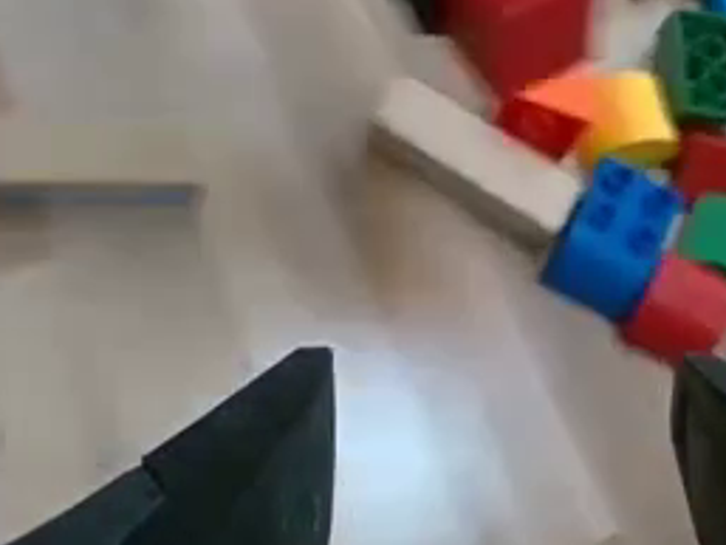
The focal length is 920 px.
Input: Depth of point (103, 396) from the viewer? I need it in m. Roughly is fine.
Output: 0.28 metres
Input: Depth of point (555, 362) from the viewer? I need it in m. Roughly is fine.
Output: 0.31 metres
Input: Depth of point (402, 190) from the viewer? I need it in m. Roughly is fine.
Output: 0.32 metres
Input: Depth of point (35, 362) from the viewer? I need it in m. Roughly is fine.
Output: 0.28 metres
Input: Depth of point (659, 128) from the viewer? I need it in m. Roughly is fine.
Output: 0.33 metres
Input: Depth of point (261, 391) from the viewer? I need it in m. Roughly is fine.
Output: 0.09 metres
